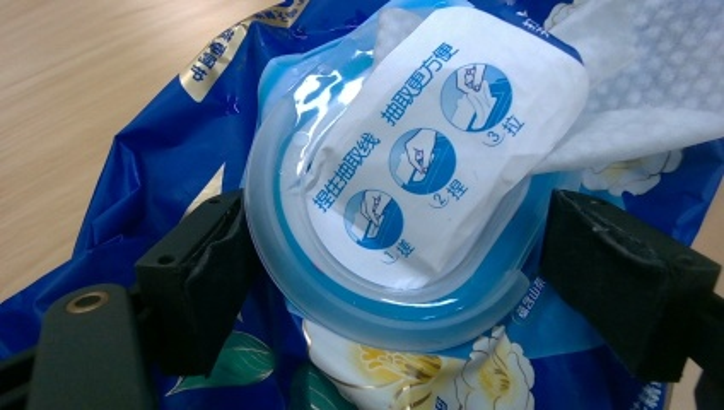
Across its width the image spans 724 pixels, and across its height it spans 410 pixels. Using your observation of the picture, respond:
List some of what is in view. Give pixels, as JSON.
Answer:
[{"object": "white tissue", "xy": [641, 94]}]

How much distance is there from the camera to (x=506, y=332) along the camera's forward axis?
91 millimetres

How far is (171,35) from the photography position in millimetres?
172

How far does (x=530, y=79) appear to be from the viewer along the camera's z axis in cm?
8.5

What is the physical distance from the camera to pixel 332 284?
89 millimetres

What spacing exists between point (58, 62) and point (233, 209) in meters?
0.151

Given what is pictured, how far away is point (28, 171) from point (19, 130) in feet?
0.076

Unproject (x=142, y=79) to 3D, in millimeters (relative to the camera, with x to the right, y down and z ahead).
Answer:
(-96, -55, 162)

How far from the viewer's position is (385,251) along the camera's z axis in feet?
0.289

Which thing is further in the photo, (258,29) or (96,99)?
(96,99)

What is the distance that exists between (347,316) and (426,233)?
0.027 m

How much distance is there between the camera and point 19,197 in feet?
0.451

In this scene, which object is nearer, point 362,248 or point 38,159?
point 362,248

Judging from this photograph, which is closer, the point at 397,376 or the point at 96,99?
the point at 397,376

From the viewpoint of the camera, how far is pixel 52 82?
163 millimetres

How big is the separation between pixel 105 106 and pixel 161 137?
69 mm

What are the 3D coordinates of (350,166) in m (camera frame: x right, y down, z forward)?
(-0.003, -0.009, 0.088)

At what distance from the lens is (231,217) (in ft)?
0.281
